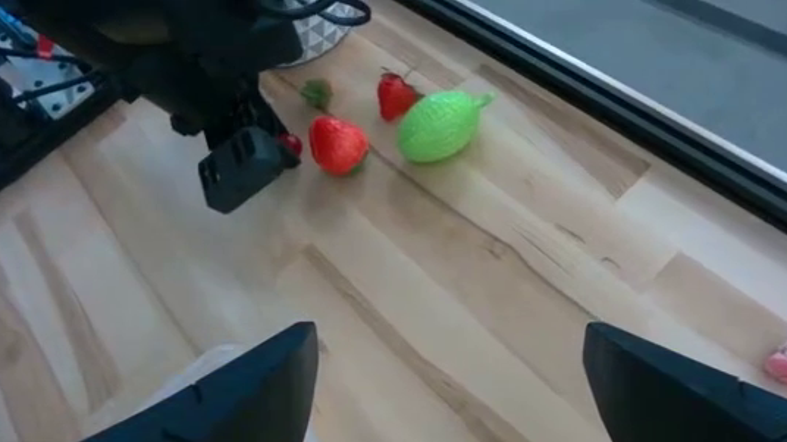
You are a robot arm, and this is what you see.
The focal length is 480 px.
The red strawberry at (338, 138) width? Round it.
about 5 cm
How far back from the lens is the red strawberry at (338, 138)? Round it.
about 37 cm
